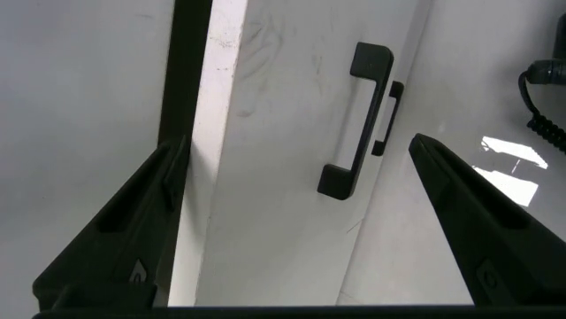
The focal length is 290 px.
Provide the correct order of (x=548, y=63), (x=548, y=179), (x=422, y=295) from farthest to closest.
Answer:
(x=422, y=295) > (x=548, y=179) > (x=548, y=63)

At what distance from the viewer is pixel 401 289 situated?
590 mm

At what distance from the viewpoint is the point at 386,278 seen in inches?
23.75

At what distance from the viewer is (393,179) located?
0.57m

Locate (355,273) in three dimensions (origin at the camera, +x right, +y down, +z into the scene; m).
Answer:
(0.159, 0.239, 0.631)

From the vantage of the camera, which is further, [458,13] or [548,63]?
[458,13]

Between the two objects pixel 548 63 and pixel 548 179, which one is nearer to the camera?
pixel 548 63

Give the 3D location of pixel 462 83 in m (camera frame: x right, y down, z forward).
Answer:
(0.315, -0.140, 0.500)

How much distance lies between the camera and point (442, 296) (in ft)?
1.81

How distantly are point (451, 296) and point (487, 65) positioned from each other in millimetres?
422

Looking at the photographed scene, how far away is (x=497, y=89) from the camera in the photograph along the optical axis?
0.48m

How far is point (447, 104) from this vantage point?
0.52 m

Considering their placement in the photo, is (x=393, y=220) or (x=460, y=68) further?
(x=393, y=220)

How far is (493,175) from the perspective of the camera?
19.38 inches

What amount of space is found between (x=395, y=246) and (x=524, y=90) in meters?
0.35

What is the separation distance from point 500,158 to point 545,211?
10.6cm

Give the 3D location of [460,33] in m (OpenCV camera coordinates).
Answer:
(0.307, -0.226, 0.493)

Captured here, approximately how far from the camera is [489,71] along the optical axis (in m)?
0.48

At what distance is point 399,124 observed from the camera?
1.808ft

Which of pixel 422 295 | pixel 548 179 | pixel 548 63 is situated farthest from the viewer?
pixel 422 295

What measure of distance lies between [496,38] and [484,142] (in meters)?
0.17

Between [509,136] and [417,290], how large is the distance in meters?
0.33

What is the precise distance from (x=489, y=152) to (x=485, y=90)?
0.11 m
